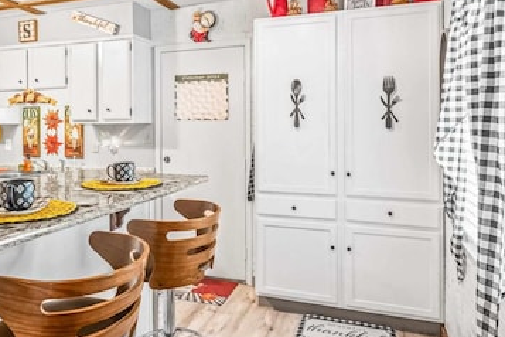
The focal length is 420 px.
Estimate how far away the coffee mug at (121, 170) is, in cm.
204.9
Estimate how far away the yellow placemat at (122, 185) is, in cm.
199.9
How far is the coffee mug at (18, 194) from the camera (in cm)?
134.0
